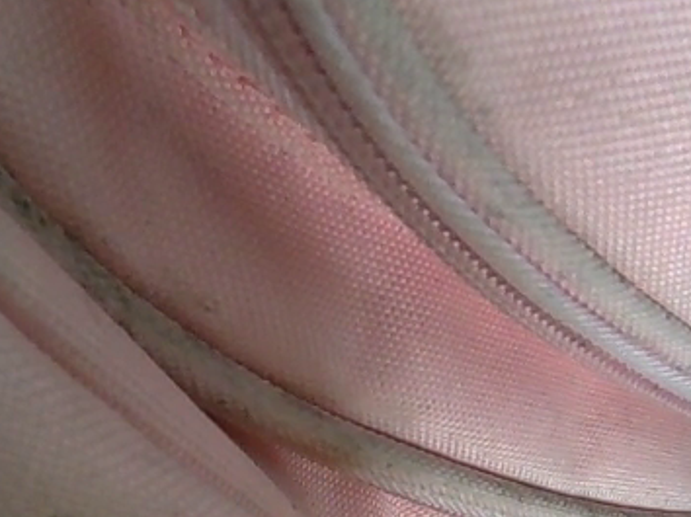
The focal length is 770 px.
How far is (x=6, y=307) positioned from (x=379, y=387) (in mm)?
46

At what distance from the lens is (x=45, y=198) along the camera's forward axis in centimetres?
8.2

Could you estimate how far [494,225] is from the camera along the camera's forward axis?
86 mm

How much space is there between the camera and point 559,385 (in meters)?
0.10

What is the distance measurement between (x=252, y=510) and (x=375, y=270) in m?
0.03

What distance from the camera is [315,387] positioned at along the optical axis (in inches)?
3.71

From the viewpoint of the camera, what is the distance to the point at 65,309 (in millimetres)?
72

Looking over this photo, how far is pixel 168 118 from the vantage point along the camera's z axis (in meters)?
0.08

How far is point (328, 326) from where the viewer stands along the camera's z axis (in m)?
0.09

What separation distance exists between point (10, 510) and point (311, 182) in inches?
1.78

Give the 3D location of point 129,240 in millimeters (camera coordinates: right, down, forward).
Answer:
(-24, -2, 85)

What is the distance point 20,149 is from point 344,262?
3.7 cm

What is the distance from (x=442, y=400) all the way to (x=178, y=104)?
0.159 feet

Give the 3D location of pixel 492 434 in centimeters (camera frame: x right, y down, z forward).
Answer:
(2.0, 2.3, 10.1)

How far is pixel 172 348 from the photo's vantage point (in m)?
0.09

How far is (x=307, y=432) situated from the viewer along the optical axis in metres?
0.09

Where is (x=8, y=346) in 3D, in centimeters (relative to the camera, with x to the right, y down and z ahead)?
(-3.0, 0.8, 6.7)
